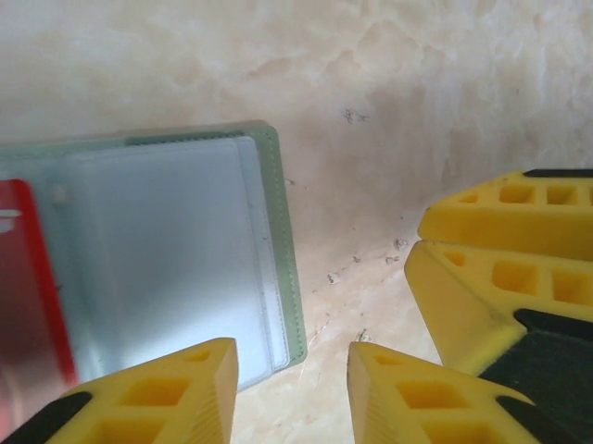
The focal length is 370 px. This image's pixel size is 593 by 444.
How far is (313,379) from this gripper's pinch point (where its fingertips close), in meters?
0.088

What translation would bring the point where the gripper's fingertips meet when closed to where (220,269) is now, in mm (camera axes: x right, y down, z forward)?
(-27, -18, 43)

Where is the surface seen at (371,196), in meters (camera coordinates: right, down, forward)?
(0.041, -0.014, 0.184)

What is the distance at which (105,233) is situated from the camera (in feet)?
0.378

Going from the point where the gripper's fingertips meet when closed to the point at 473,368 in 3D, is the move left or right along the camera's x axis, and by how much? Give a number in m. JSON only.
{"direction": "right", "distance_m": 0.047}

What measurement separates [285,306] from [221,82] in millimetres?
95

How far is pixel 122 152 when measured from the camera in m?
0.116

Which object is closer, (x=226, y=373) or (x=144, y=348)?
(x=226, y=373)

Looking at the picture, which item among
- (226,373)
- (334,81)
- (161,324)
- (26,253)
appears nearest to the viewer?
(226,373)

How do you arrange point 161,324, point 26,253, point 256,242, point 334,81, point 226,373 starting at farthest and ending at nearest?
point 334,81, point 256,242, point 161,324, point 26,253, point 226,373

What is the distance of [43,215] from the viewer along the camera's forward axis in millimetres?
106

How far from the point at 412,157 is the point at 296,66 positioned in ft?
0.271

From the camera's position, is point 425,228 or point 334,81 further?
point 334,81

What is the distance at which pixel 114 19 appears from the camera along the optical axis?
12.0cm

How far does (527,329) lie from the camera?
8.0 centimetres

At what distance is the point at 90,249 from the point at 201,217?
37 millimetres

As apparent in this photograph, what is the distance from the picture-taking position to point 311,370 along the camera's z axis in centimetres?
17.1

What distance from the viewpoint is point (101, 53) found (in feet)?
0.388

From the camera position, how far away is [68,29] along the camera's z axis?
11.3 cm

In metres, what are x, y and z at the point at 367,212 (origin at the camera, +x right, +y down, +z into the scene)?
(0.039, -0.006, 0.183)

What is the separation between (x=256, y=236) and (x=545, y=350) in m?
0.100

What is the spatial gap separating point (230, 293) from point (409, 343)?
0.391 ft

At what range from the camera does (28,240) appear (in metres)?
0.104

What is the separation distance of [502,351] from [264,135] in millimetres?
112

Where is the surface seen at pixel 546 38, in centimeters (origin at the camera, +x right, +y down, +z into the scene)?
(18.8, -13.8, 26.5)

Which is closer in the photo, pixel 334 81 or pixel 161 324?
pixel 161 324

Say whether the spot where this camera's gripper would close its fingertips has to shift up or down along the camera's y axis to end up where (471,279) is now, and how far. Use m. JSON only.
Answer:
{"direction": "up", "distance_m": 0.020}
